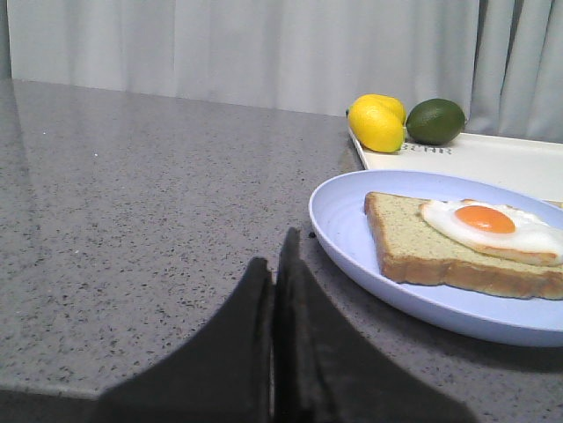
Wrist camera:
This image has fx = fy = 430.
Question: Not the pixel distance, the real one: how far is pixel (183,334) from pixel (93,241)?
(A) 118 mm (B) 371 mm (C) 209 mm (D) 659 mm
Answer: A

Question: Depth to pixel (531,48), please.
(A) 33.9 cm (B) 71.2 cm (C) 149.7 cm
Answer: B

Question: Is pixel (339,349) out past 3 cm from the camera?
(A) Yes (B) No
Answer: A

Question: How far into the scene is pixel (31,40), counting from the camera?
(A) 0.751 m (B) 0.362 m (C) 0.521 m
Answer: A

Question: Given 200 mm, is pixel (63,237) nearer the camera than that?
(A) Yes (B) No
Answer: B

